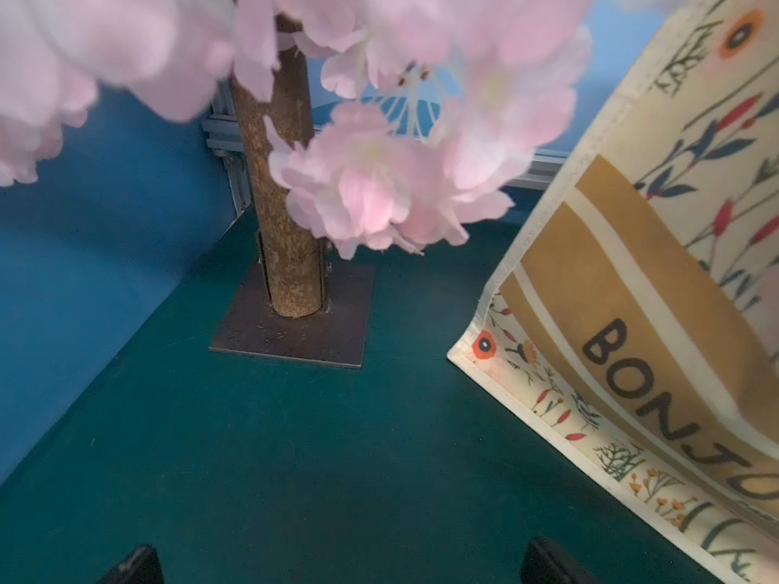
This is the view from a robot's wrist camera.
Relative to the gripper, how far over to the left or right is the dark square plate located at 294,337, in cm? About 4.3 cm left.
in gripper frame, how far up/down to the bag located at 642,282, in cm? The gripper should go 2.9 cm up.
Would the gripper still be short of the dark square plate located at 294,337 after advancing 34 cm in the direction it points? Nope
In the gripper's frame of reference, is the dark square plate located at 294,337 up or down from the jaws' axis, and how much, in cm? Shift 6.8 cm down.
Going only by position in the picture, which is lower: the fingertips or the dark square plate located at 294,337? The fingertips are lower in the picture.
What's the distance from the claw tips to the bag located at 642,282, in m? 0.174 m, roughly.
